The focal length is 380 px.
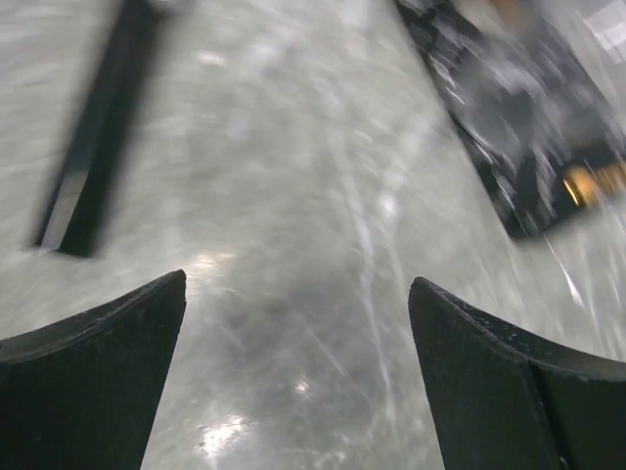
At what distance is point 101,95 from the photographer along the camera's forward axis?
0.822 ft

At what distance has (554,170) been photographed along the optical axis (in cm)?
32.1

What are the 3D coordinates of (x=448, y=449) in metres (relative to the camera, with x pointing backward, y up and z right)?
(-0.106, -0.059, 0.038)

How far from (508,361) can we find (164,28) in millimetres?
329

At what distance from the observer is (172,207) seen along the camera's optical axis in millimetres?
282

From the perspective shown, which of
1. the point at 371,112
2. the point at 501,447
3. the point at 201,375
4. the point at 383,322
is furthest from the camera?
the point at 371,112

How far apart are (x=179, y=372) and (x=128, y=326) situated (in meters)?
0.185

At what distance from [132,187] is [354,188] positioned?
168 millimetres

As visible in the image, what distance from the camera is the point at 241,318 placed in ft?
0.920

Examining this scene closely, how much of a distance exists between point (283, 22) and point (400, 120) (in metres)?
0.128

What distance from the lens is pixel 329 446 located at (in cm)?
28.0

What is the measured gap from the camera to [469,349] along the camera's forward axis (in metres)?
0.092

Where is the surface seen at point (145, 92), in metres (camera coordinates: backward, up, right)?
(-0.289, 0.110, -0.126)

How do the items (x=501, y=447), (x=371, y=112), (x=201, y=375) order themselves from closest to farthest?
(x=501, y=447), (x=201, y=375), (x=371, y=112)

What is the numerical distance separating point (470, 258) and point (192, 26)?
0.293 meters

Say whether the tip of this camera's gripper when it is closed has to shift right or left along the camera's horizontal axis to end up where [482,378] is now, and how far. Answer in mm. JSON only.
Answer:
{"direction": "right", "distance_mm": 44}

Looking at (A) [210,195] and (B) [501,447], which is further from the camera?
(A) [210,195]

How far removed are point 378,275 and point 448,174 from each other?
107 millimetres

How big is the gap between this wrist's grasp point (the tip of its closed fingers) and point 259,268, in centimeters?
14.2

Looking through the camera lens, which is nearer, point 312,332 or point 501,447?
point 501,447

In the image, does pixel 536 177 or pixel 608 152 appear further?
pixel 608 152

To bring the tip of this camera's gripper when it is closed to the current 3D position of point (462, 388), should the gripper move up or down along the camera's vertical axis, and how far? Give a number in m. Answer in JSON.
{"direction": "down", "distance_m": 0.020}

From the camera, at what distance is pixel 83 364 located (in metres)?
0.083

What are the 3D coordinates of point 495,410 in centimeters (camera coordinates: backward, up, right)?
(-7.9, -3.6, 3.8)

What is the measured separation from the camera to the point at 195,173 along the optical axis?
0.288 metres

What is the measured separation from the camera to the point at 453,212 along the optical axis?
0.321m

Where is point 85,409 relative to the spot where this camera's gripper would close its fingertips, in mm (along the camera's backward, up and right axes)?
(65, -21, -44)
